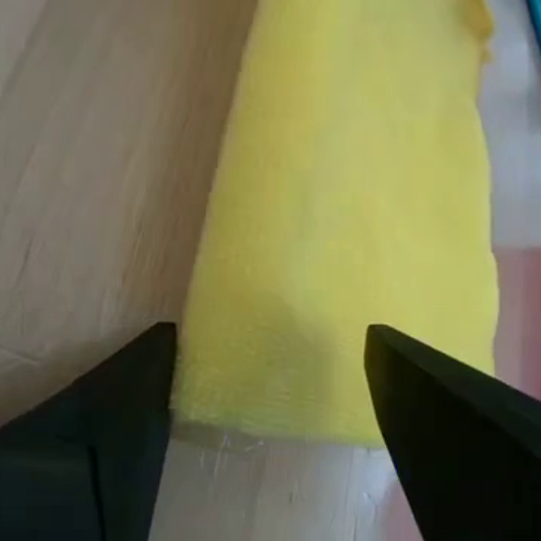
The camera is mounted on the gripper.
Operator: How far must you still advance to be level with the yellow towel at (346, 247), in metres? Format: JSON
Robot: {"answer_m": 0.026}
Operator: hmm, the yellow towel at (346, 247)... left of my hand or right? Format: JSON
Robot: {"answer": "right"}
